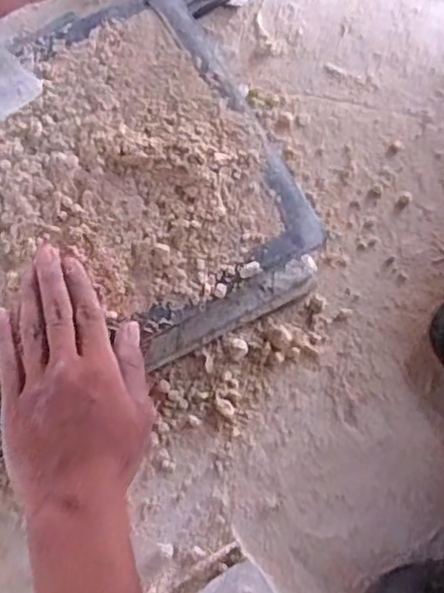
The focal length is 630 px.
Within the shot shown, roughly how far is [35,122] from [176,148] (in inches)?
4.25

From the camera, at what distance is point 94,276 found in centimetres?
42.5

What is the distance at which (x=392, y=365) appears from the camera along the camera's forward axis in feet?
1.78

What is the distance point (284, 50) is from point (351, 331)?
0.28m

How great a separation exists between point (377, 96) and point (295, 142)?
92 mm

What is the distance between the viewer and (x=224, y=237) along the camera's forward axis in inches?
17.05

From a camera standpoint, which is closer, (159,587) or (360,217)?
(159,587)

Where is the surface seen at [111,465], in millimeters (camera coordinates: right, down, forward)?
(-65, 97, 361)

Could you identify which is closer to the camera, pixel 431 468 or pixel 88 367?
pixel 88 367

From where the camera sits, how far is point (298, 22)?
60.9cm

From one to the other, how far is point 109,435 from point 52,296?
0.10 metres

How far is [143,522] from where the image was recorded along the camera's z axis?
20.07 inches

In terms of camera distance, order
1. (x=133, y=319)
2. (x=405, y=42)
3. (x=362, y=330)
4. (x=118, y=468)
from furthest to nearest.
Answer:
1. (x=405, y=42)
2. (x=362, y=330)
3. (x=133, y=319)
4. (x=118, y=468)

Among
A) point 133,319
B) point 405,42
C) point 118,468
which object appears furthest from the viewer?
point 405,42

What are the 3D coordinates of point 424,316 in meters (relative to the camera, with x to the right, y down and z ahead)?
(0.175, 0.017, 0.556)

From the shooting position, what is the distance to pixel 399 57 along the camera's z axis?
607 mm

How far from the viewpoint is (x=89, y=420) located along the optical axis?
0.36m

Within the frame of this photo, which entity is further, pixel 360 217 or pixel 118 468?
pixel 360 217

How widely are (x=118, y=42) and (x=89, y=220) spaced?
5.46 inches

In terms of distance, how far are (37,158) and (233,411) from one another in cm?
25.7

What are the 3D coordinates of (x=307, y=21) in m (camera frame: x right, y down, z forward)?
(0.082, -0.267, 0.610)

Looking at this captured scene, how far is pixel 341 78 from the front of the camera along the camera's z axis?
0.60 m

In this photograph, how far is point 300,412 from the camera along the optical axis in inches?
20.98
